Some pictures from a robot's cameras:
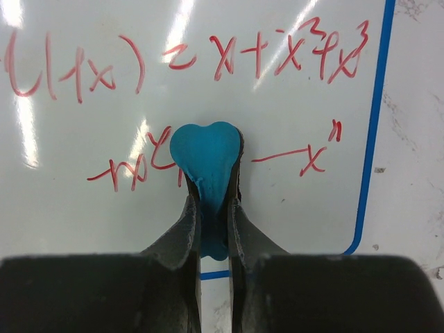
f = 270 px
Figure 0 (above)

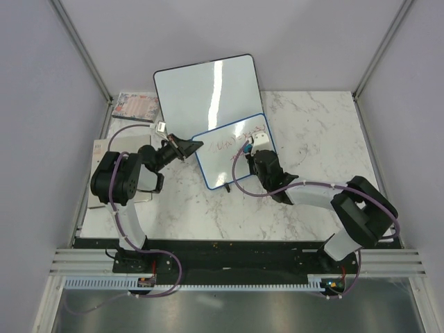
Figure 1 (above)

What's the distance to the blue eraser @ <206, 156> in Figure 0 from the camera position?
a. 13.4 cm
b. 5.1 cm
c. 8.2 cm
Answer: a. 13.4 cm
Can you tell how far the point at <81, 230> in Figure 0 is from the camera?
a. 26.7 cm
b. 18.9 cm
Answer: b. 18.9 cm
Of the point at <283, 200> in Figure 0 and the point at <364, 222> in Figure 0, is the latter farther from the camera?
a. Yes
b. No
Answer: a. Yes
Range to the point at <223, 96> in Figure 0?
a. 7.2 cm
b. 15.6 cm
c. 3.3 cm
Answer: b. 15.6 cm
